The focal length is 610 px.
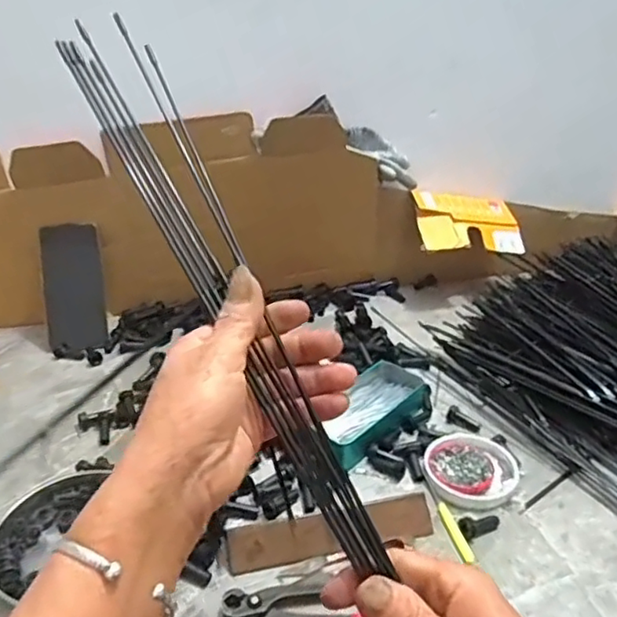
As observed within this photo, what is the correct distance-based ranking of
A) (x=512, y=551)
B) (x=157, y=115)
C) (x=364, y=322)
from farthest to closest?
1. (x=157, y=115)
2. (x=364, y=322)
3. (x=512, y=551)

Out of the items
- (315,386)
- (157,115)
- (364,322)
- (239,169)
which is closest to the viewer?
(315,386)

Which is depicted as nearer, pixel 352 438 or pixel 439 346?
pixel 352 438

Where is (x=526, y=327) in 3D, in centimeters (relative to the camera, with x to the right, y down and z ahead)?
(27.5, 2.4, 77.0)

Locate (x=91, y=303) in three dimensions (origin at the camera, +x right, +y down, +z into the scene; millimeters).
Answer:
(-299, -7, 841)

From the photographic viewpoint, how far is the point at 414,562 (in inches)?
12.41

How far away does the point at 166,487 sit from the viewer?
272 millimetres

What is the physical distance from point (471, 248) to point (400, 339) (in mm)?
206

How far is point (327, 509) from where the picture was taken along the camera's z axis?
32.6cm

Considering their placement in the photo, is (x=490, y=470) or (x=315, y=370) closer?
(x=315, y=370)

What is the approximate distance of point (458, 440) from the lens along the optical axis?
646 mm

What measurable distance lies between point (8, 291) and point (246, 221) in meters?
0.408

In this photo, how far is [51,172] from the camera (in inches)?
32.03

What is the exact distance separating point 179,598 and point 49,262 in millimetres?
511

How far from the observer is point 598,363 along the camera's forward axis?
2.298ft

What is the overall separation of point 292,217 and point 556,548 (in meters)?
0.671

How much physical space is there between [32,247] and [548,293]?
28.19 inches

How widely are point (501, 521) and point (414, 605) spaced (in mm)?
308

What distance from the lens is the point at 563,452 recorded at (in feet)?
2.102

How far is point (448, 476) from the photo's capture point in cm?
60.8

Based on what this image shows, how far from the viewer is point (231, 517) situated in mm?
566

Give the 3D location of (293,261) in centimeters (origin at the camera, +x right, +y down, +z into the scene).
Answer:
(-2.8, -8.8, 113.1)

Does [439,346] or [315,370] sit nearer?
[315,370]
